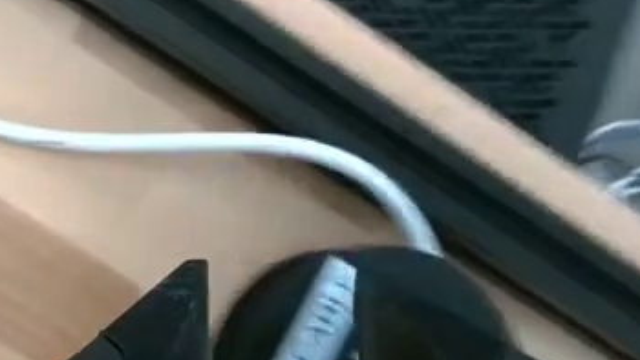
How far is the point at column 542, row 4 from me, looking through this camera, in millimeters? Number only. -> 417
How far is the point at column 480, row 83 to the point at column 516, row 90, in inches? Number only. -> 1.0
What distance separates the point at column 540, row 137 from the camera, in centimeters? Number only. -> 39.8
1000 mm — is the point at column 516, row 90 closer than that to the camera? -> yes
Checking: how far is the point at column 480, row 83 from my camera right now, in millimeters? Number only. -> 394
